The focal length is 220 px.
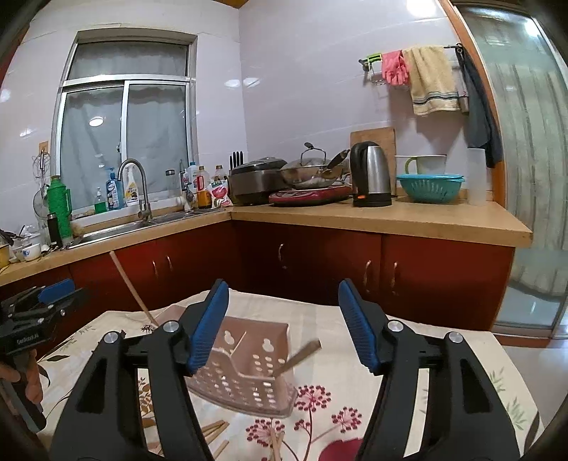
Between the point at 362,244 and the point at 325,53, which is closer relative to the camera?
the point at 362,244

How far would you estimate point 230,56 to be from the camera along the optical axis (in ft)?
4.819

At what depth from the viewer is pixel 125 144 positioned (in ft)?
3.660

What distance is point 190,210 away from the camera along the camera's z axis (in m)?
1.300

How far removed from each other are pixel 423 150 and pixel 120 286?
1442mm

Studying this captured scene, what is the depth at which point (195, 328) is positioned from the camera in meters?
0.079

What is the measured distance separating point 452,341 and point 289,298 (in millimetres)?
834

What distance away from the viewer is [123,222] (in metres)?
1.083

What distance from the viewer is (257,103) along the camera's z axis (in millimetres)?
1521

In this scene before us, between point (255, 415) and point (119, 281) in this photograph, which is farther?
point (119, 281)

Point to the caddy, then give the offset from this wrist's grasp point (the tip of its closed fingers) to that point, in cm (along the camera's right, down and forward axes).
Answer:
[249,376], offset (-4.0, 12.8, 7.2)

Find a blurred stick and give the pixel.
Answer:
(302, 354)

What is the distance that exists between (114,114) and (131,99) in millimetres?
189

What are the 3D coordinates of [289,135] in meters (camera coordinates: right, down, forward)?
(0.035, -0.627, 1.388)

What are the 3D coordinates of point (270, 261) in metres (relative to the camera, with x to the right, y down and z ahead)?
(-0.058, 0.134, 0.901)

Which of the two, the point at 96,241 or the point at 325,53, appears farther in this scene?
the point at 325,53

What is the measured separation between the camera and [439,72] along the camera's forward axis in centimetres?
58.5

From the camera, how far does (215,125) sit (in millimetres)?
1496

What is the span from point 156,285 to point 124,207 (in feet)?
2.227
